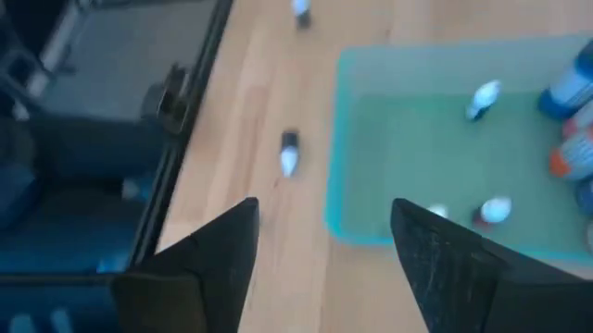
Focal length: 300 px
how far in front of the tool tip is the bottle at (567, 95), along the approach about 17.0 centimeters
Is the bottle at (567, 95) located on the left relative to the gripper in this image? no
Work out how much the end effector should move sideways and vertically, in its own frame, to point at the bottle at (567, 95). right by 22.7 centimeters; up by 2.2 centimeters
